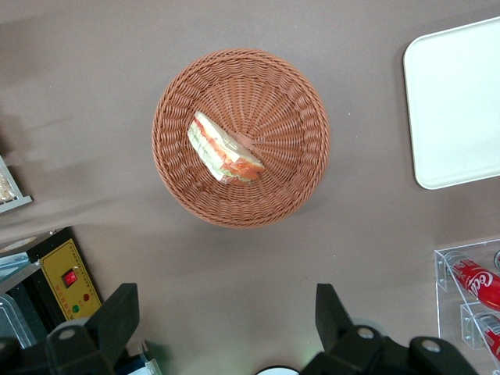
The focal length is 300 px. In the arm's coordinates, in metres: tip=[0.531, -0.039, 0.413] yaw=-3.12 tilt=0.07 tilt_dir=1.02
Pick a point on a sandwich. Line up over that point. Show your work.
Sandwich: at (225, 149)
Where the gripper would land: (250, 179)
Gap right in the picture ≈ -0.036 m
Gap up in the picture ≈ 0.049 m
Picture right, in the arm's axes = (cos(yaw), sin(yaw)) = (cos(-3.12), sin(-3.12)) = (-1.000, -0.022)
Picture up, in the arm's axes = (-sin(yaw), cos(yaw)) = (0.022, -1.000)
Move = gap right × picture right + gap up × picture up = -0.036 × (-1.000, -0.022) + 0.049 × (0.022, -1.000) = (0.037, -0.048) m
New position = tip + move = (0.531, -0.039) + (0.037, -0.048) = (0.568, -0.087) m
Length of the move = √(0.037² + (-0.048)²) = 0.061 m
Lined up already (within 0.02 m)? 0.061 ≥ 0.02, so no
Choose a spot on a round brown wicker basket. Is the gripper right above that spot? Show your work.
Round brown wicker basket: at (296, 126)
Where the gripper would land: (250, 179)
Gap right in the picture ≈ 0.077 m
Gap up in the picture ≈ 0.080 m
Picture right, in the arm's axes = (cos(yaw), sin(yaw)) = (cos(-3.12), sin(-3.12)) = (-1.000, -0.022)
Picture up, in the arm's axes = (-sin(yaw), cos(yaw)) = (0.022, -1.000)
Move = gap right × picture right + gap up × picture up = 0.077 × (-1.000, -0.022) + 0.080 × (0.022, -1.000) = (-0.075, -0.082) m
New position = tip + move = (0.531, -0.039) + (-0.075, -0.082) = (0.456, -0.121) m
Length of the move = √((-0.075)² + (-0.082)²) = 0.111 m
Lined up (within 0.02 m)? 0.111 ≥ 0.02, so no
